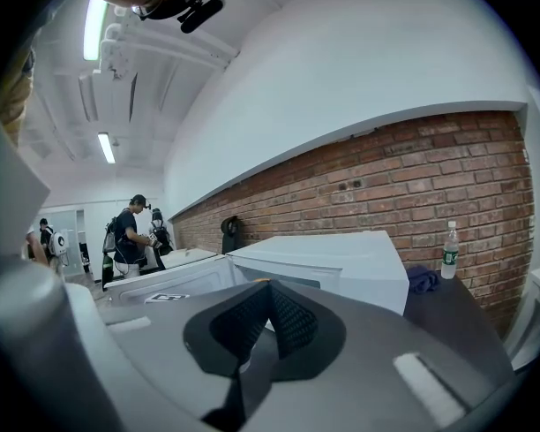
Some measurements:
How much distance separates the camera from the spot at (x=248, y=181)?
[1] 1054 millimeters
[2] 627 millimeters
[1] 1054 millimeters
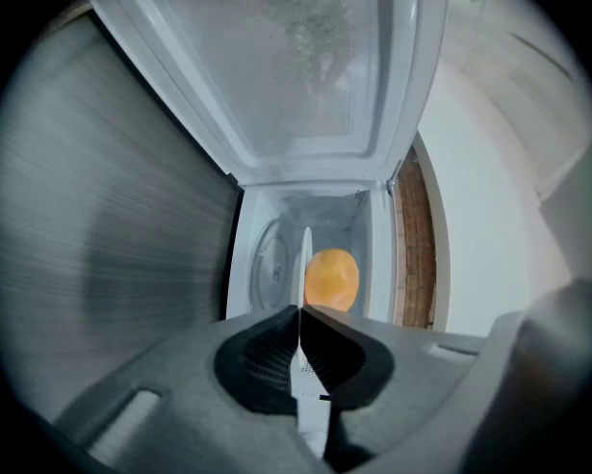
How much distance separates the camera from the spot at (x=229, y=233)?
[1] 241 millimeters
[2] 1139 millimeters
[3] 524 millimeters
[1] 241 millimeters
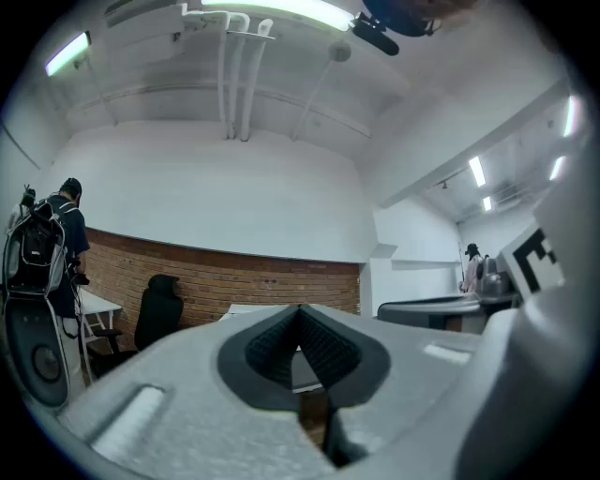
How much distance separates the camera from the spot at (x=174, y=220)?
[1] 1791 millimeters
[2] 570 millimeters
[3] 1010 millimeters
[3] 1010 millimeters
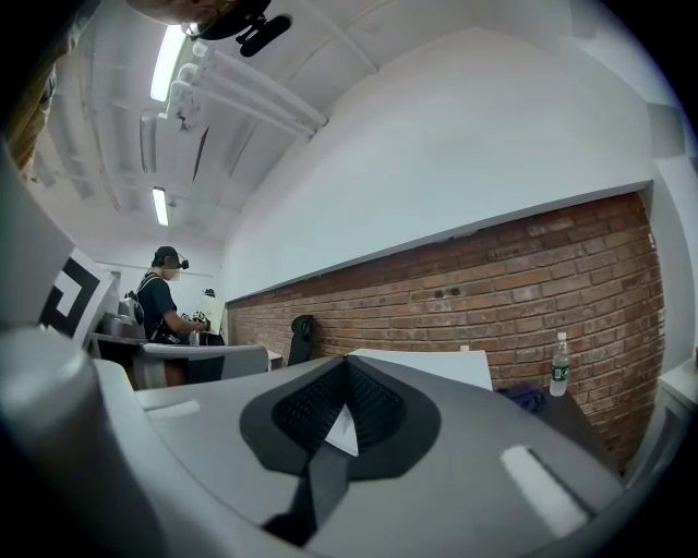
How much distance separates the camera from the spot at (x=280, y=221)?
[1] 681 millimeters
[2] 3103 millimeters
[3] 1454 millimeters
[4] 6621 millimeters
[3] 1454 millimeters
